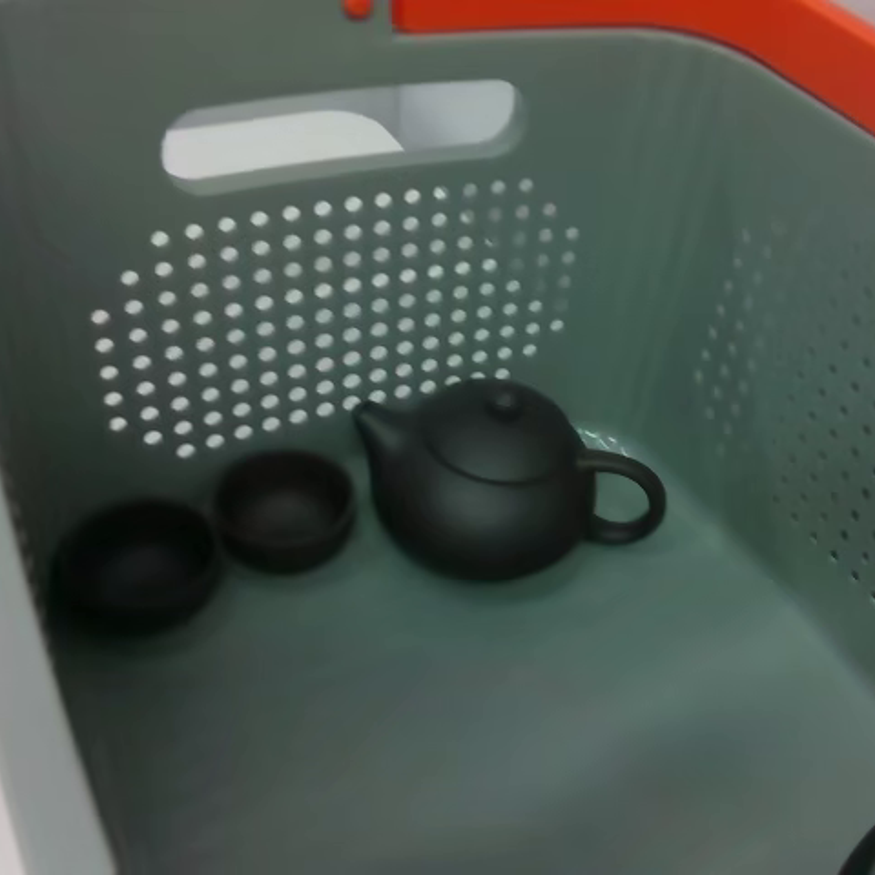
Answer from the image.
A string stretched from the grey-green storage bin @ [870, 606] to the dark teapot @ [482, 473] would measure 13.8 cm.
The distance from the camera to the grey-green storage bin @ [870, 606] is 37.3 cm.
